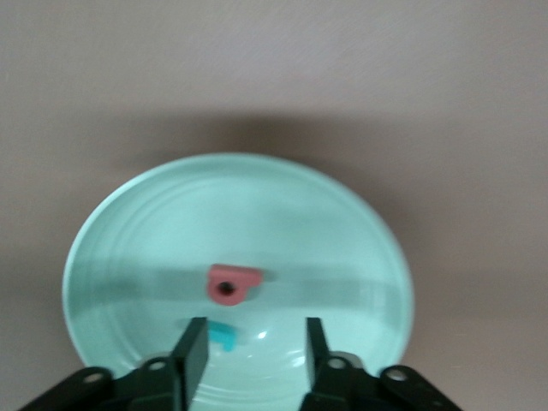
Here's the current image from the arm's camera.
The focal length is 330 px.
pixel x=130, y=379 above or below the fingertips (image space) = below
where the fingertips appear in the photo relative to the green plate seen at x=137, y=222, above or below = below
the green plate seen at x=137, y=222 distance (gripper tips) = 4in
